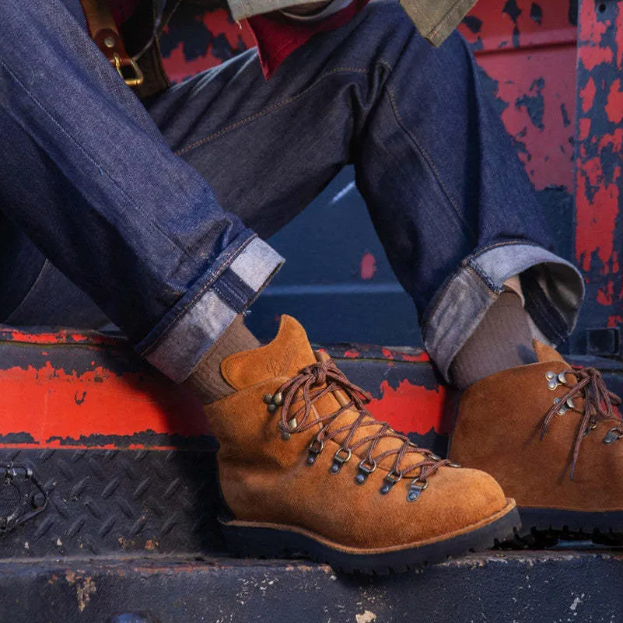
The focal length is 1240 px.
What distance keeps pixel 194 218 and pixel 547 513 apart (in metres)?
0.62

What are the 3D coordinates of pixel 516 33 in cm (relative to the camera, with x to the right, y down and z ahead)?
(37, -50, 222)

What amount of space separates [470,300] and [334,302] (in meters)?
0.73

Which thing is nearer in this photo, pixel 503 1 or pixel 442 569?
pixel 442 569

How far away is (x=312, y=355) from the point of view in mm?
1480

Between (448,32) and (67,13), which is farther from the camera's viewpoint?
(448,32)

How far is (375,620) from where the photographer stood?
1373 mm

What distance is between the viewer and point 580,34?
2070 mm

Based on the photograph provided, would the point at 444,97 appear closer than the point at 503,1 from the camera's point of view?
Yes

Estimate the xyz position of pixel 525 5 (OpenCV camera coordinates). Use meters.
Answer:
(0.38, -0.55, 2.20)

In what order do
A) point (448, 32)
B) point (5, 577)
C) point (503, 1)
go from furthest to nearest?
point (503, 1) → point (448, 32) → point (5, 577)

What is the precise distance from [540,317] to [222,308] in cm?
57

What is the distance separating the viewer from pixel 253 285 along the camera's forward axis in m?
1.41

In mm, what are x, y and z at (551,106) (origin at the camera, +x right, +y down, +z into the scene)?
(426, -362, 2173)

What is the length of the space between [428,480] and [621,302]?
724mm

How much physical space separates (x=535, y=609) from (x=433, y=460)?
24 cm

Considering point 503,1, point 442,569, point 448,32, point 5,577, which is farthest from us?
point 503,1

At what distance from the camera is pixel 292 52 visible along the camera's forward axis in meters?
1.86

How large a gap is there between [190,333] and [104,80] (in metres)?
0.31

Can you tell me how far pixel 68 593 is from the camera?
4.00 feet

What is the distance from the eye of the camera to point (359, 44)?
181 centimetres

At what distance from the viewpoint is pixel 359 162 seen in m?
1.87

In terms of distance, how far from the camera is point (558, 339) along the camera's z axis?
181cm
